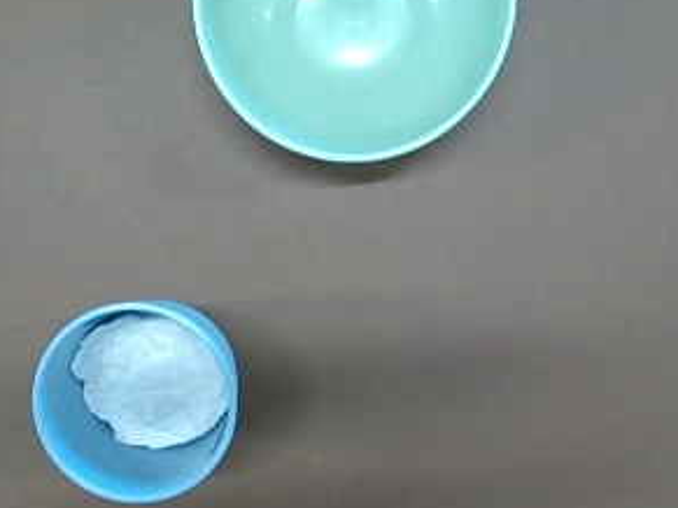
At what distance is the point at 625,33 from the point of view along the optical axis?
44.7 cm

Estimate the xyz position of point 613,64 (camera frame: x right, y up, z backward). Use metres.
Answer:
(0.130, 0.089, -0.447)

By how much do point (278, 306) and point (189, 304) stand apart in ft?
0.143

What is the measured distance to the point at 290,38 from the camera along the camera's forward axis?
425mm

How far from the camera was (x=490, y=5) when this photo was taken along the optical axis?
40.1cm

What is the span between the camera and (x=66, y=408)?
37.2 centimetres

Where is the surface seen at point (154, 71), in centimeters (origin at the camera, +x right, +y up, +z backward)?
(-8.8, 8.6, -43.7)

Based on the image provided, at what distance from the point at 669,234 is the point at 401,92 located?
15.0 cm

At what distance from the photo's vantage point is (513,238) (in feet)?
1.469

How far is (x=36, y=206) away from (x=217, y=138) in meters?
0.094

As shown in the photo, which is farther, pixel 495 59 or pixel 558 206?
pixel 558 206

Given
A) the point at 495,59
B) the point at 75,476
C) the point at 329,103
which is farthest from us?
the point at 329,103

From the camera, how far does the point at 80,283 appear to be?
0.439m

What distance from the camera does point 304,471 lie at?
1.467 ft

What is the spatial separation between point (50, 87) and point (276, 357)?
0.169 metres

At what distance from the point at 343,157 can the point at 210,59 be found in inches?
2.72

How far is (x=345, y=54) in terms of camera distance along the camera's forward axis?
0.430 meters

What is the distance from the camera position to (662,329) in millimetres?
453

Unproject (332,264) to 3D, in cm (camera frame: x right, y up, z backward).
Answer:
(-0.4, -0.6, -44.4)

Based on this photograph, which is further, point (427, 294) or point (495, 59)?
point (427, 294)

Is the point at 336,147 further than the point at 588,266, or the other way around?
the point at 588,266

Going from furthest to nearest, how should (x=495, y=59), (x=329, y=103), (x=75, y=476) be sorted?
(x=329, y=103)
(x=495, y=59)
(x=75, y=476)
